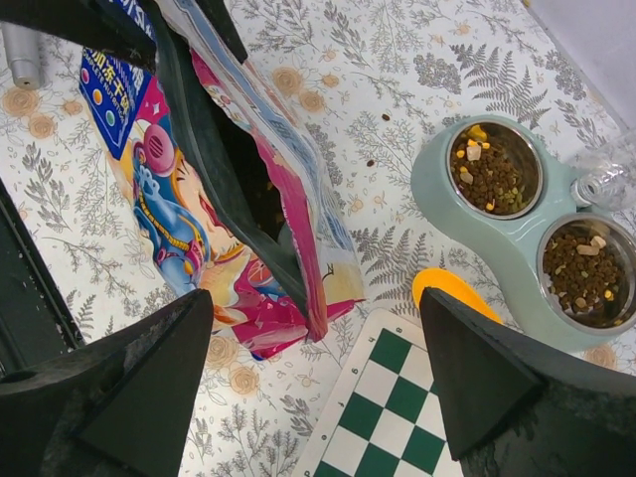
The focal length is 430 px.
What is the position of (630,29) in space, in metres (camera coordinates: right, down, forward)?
(0.390, -0.261, 0.533)

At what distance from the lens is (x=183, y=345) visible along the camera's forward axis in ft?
0.386

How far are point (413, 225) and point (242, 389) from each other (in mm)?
263

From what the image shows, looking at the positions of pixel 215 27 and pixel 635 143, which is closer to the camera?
pixel 215 27

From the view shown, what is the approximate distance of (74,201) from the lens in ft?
1.519

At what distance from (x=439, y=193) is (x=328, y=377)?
0.767 feet

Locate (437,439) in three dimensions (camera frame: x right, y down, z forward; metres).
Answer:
(0.126, 0.212, 0.447)

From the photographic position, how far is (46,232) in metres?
0.451

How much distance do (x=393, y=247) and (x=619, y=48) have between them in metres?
0.406

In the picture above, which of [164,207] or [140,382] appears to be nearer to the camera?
[140,382]

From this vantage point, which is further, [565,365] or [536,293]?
[536,293]

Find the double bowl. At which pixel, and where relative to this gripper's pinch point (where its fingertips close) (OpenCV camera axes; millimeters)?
(430, 199), offset (130, -65, 343)

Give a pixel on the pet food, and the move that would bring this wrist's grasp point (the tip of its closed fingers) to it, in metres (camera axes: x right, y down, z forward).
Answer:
(494, 169), offset (0.207, -0.101, 0.353)

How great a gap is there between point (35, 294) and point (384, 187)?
39.4 centimetres

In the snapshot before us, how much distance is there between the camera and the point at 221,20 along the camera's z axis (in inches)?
7.82

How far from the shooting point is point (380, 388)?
453 mm

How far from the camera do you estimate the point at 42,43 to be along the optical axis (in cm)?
50.4

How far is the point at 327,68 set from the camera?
546 mm

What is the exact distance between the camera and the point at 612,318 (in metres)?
0.466
